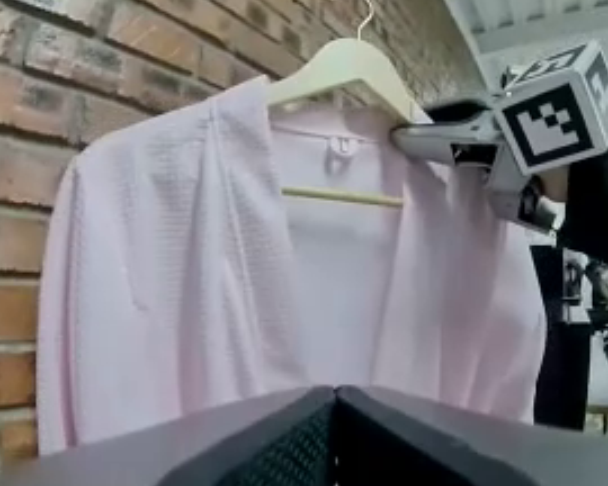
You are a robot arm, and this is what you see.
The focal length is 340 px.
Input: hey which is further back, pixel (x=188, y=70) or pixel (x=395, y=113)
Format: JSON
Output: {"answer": "pixel (x=188, y=70)"}
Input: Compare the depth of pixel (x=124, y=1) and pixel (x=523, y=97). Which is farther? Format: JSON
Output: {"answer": "pixel (x=124, y=1)"}
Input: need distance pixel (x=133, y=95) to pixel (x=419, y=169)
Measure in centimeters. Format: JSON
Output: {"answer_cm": 32.2}
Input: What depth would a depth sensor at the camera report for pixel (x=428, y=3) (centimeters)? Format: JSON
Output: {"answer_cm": 121.3}
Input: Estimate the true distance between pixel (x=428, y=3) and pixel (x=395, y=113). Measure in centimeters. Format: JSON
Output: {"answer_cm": 136.4}
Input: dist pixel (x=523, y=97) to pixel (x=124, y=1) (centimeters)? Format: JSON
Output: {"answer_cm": 42.3}
